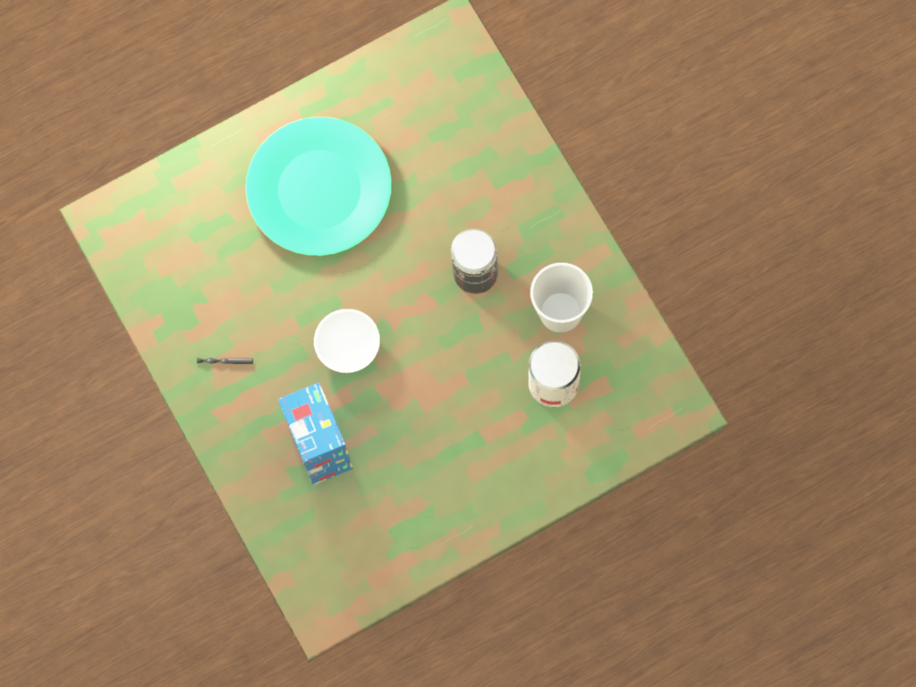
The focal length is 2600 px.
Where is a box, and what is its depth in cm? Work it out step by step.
Position in the image: (316, 433)
Opposite edges: (295, 442), (336, 425)
Apparent span = √((336 − 295)² + (442 − 425)²) = 44 px
Physical span ≈ 6.1 cm
Distance from the camera = focal length × physical span ÷ apparent span = 2600 × 6.1 ÷ 44 = 360.5 cm
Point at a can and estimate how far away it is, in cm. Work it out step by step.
Position in the image: (554, 373)
Opposite edges: (529, 373), (579, 373)
Apparent span = 579 − 529 = 50 px
Physical span ≈ 7.1 cm
Distance from the camera = focal length × physical span ÷ apparent span = 2600 × 7.1 ÷ 50 = 369.2 cm
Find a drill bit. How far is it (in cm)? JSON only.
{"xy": [226, 360], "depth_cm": 383.3}
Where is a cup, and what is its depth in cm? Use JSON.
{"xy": [561, 296], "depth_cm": 384.7}
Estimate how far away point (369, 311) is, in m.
3.853
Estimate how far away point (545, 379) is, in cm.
370.6
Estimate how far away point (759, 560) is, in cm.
466.1
